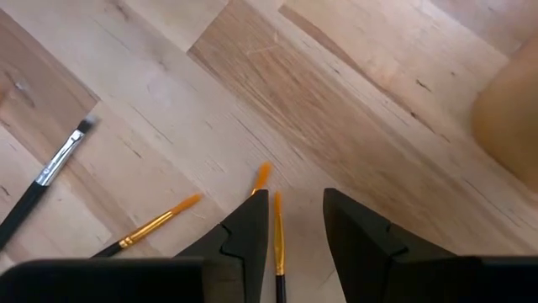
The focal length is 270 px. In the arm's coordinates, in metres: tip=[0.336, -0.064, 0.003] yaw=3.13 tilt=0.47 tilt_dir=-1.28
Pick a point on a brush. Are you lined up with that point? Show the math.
Brush: pixel (277, 231)
Going straight down, the gripper lands at: (302, 195)
Gap right in the picture ≈ -0.011 m
Gap up in the picture ≈ -0.016 m
Picture right, in the arm's axes = (cos(yaw), sin(yaw)) = (cos(3.13), sin(3.13)) = (-1.000, 0.012)
Picture up, in the arm's axes = (-sin(yaw), cos(yaw)) = (-0.012, -1.000)
Move = gap right × picture right + gap up × picture up = -0.011 × (-1.000, 0.012) + (-0.016) × (-0.012, -1.000) = (0.011, 0.016) m
Target = tip + move = (0.336, -0.064) + (0.011, 0.016) = (0.347, -0.048) m
Distance to move = √(0.011² + 0.016²) = 0.019 m
Lined up (within 0.02 m)? 0.019 < 0.02, so yes
